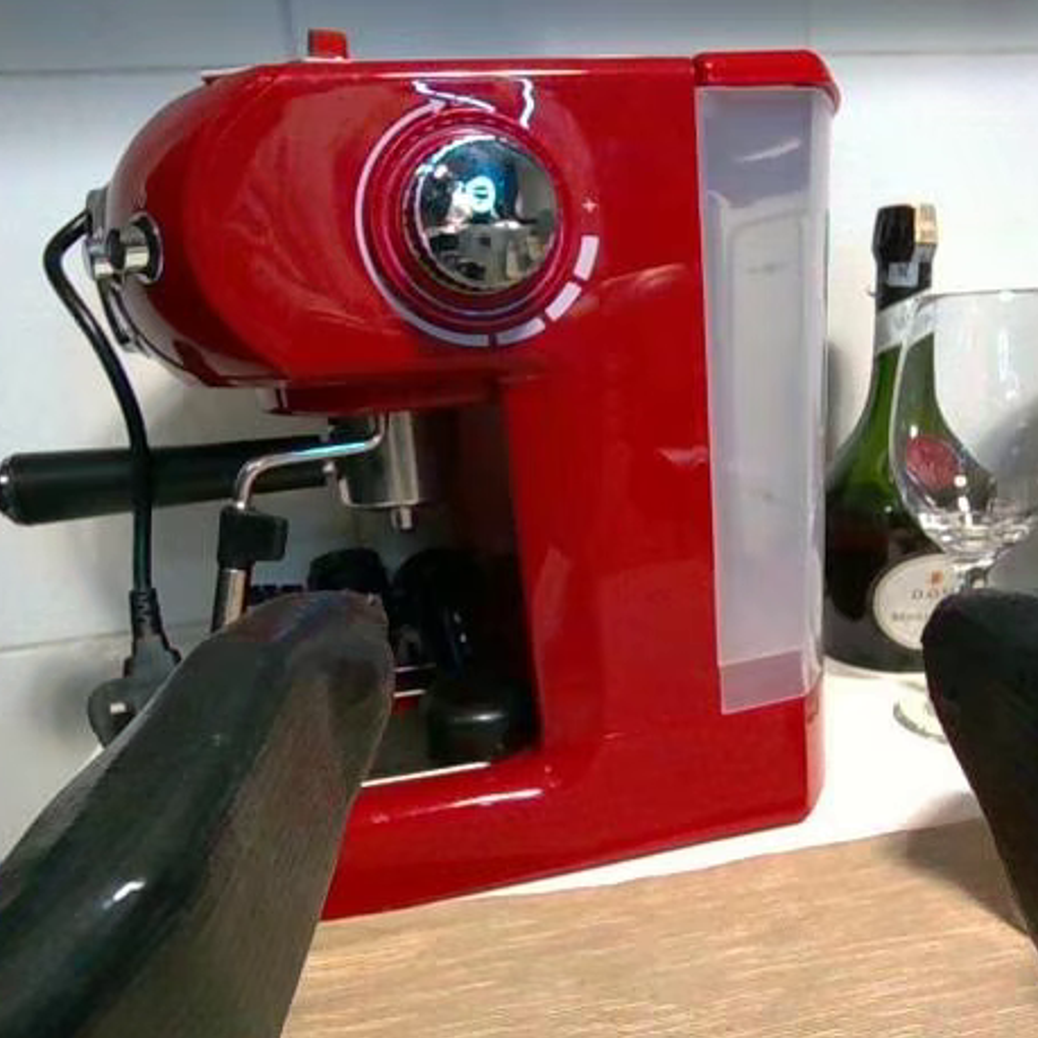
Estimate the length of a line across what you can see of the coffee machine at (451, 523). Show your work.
Real size ≈ 26.3 cm
Edge pixels: (443, 894), (462, 62)
Size in the image = sqrt((462 - 443)^2 + (894 - 62)^2) = 832 px
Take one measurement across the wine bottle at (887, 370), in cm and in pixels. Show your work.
Real size ≈ 23.3 cm
Edge pixels: (887, 206), (887, 670)
Size in the image = 670 - 206 = 464 px
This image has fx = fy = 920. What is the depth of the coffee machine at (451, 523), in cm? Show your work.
Distance from the camera = focal length * real size / size in the image = 920 * 26.3 / 832 = 29.1 cm
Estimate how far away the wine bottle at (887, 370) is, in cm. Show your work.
Distance from the camera = focal length * real size / size in the image = 920 * 23.3 / 464 = 46.2 cm
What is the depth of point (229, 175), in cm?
25.4
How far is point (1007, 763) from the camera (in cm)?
8.4
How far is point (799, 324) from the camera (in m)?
0.311
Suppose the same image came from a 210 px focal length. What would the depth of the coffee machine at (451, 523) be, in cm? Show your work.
Distance from the camera = focal length * real size / size in the image = 210 * 26.3 / 832 = 6.6 cm
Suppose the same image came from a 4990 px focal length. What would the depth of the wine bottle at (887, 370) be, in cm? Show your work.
Distance from the camera = focal length * real size / size in the image = 4990 * 23.3 / 464 = 250.6 cm
